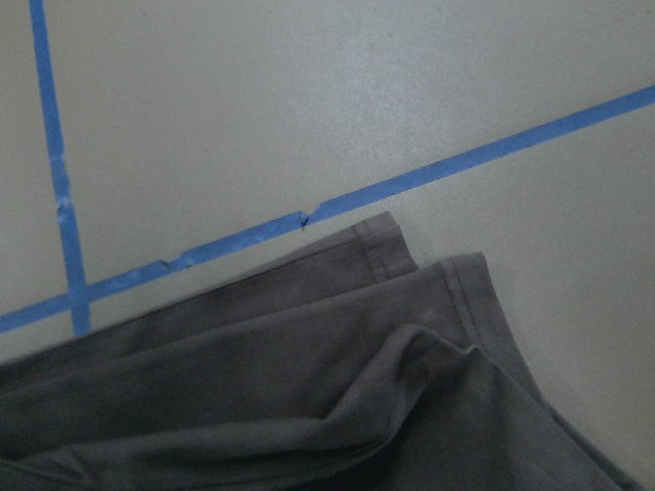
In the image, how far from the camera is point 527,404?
205 mm

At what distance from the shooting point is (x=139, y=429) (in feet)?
0.715

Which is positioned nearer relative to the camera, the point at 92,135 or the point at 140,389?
the point at 140,389

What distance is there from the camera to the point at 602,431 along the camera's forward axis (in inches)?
7.95

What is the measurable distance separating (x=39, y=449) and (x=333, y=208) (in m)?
0.182

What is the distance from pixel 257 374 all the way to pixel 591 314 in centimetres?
15.8

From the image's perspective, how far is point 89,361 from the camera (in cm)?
23.2

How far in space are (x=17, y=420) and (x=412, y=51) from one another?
0.953 ft

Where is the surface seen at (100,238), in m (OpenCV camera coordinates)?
(-0.124, -0.003, 0.258)

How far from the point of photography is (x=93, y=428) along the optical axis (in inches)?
8.67

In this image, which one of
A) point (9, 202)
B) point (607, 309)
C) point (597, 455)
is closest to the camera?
point (597, 455)

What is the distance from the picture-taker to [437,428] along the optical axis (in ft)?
0.669

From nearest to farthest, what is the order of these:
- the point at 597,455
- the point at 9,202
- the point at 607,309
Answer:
the point at 597,455, the point at 607,309, the point at 9,202

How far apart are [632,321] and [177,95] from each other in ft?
0.902

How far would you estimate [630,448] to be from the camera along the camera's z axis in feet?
0.651

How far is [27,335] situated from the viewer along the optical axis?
24.1cm

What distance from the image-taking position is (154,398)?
22.3 cm

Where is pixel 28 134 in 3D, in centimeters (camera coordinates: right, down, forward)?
(-18.4, -6.7, 28.9)

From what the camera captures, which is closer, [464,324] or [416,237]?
[464,324]

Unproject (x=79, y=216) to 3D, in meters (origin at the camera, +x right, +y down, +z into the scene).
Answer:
(-0.139, -0.015, 0.264)

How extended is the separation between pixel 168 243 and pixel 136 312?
39mm

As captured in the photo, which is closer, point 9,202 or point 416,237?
point 416,237

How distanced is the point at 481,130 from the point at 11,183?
272 mm
